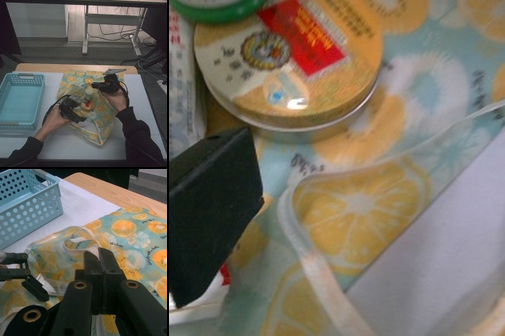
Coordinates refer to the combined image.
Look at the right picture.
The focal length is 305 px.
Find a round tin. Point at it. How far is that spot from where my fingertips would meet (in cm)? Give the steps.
Where the fingertips would meet: pixel (395, 154), depth ~ 10.8 cm
Round tin: pixel (288, 66), depth ~ 11.2 cm
Ahead = object depth - fingertip depth = 11.2 - 10.8 = 0.4 cm
Right of the fingertips ~ -3.9 cm
Down from the fingertips ~ -3.3 cm
Total distance = sqrt(ahead**2 + right**2 + down**2) = sqrt(0.4**2 + (-3.9)**2 + (-3.3)**2) = 5.1 cm
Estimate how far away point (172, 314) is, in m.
0.089
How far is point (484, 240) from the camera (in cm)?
12.4
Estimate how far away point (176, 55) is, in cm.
10.8
